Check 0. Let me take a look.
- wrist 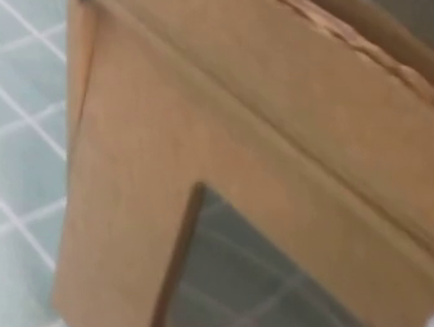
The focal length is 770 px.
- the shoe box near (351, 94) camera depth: 0.152m
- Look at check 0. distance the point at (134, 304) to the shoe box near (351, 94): 0.122m
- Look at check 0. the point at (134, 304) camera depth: 0.245m
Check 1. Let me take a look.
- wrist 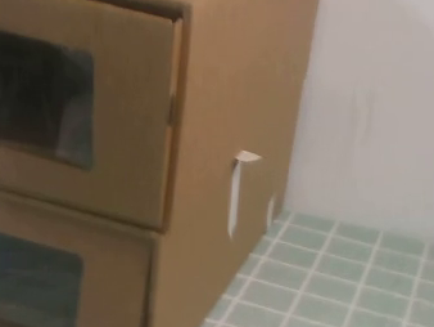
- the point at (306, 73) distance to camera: 0.744m
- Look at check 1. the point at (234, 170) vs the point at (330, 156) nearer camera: the point at (234, 170)
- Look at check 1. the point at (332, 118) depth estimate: 0.762m
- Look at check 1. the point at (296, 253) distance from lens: 0.740m
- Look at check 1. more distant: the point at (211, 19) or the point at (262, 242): the point at (262, 242)
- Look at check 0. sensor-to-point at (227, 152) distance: 0.187m
